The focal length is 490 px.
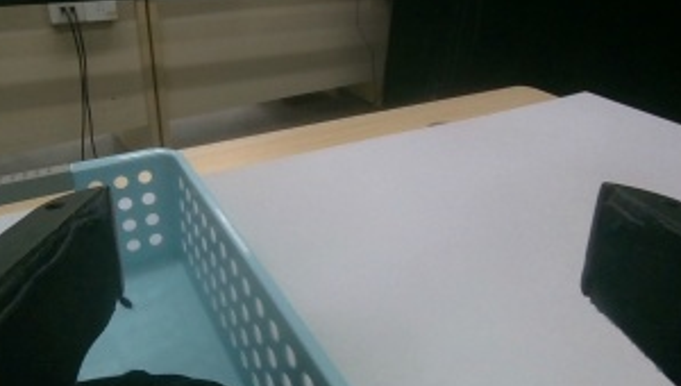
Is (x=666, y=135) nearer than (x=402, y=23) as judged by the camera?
Yes

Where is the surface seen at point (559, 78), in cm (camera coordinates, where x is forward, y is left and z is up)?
(128.5, -55.4, 29.3)

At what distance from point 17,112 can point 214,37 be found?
0.60 meters

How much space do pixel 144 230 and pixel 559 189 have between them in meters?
0.37

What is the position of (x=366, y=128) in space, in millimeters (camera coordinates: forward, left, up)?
(616, -31, 81)

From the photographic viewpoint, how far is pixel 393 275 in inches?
13.81

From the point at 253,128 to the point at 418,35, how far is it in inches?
30.37

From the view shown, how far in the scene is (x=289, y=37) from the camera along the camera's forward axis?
1675 millimetres

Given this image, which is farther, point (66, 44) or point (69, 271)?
point (66, 44)

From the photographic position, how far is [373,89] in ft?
6.91

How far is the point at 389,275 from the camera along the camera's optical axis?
0.35m

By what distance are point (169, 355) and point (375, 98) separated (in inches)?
76.80

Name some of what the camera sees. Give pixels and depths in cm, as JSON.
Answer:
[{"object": "basket wall", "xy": [246, 257], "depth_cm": 22.1}]

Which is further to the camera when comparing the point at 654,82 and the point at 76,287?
the point at 654,82

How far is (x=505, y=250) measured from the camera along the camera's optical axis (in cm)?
38.6

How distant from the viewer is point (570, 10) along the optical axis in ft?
3.97

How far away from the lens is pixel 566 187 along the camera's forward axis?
480 mm

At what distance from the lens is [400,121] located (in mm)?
643
